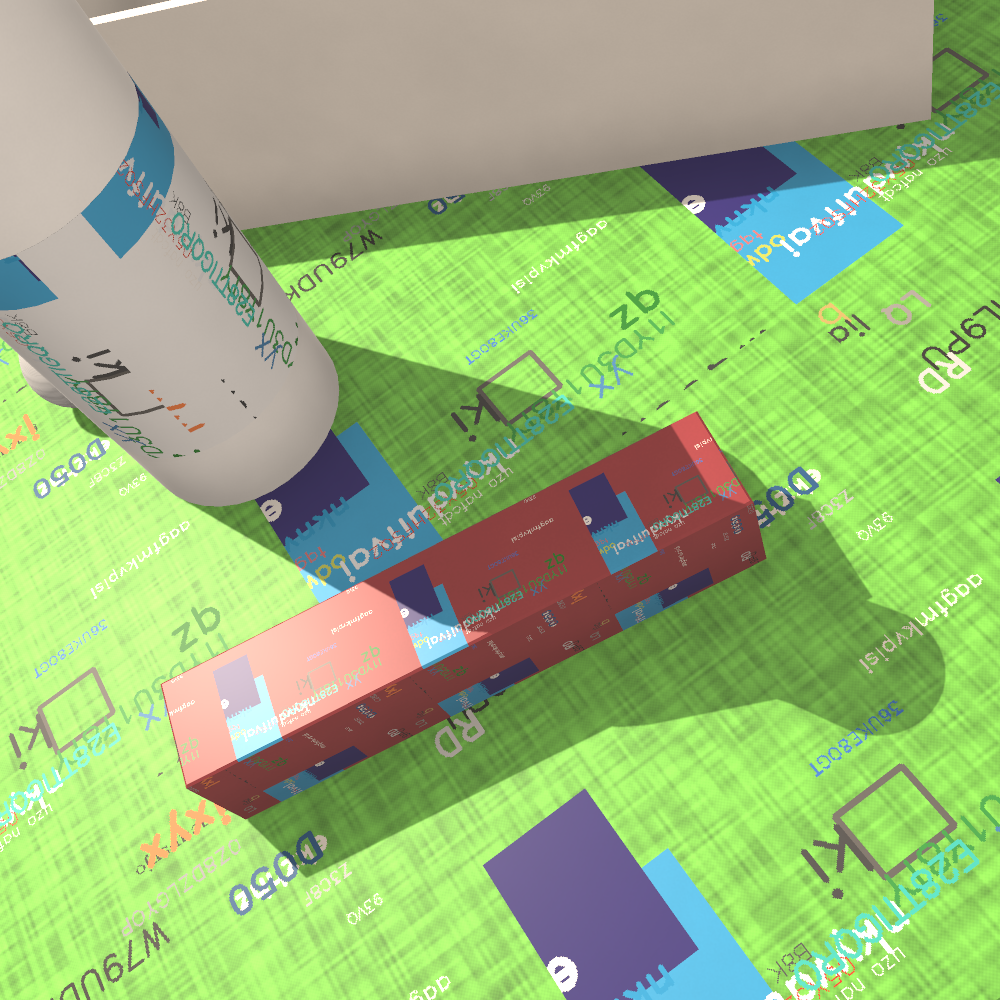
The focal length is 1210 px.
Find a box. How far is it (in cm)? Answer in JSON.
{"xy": [463, 620], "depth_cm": 38.3}
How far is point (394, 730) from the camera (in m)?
0.407
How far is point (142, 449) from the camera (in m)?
0.451
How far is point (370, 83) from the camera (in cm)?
47.6
